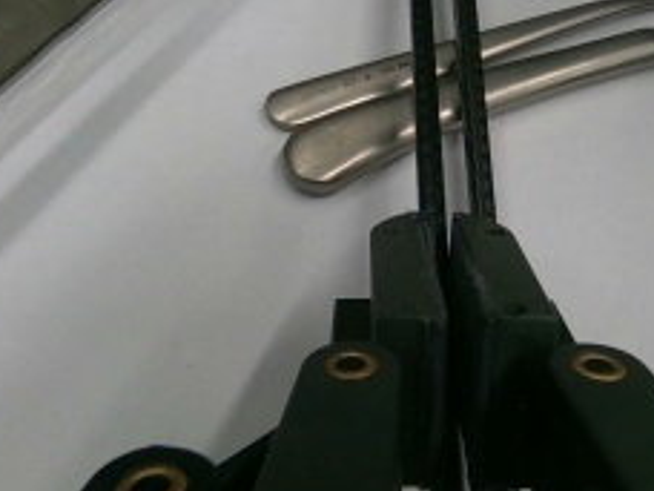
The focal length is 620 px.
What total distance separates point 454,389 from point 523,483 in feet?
0.049

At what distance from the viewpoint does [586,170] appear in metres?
0.145

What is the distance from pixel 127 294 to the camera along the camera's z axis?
12.8 centimetres

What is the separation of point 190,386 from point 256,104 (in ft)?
0.234

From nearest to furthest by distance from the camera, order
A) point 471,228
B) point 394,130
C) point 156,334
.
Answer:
point 471,228
point 156,334
point 394,130

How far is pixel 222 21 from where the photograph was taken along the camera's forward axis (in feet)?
0.559

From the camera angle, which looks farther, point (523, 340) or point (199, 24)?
point (199, 24)

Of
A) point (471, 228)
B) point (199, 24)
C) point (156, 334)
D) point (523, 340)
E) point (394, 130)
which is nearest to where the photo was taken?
point (523, 340)

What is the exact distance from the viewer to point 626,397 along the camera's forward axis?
0.063 m

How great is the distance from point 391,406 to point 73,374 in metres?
0.077

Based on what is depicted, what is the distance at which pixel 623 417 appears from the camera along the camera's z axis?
0.197 feet

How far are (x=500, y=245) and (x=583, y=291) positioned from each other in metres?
0.050

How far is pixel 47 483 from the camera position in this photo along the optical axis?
11.0cm

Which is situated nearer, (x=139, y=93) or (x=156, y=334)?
(x=156, y=334)

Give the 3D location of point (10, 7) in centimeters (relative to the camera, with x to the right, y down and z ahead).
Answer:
(-7.2, -5.4, 14.6)

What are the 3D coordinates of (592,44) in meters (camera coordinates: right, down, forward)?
(0.072, -0.055, 0.162)

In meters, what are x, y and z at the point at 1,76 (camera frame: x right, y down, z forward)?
(-0.076, -0.040, 0.153)

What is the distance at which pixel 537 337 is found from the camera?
0.241ft

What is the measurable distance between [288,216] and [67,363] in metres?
0.052

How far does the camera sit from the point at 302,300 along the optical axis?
128mm

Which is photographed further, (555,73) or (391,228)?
(555,73)

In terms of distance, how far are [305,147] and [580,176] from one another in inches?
2.60

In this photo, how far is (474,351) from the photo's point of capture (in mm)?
78
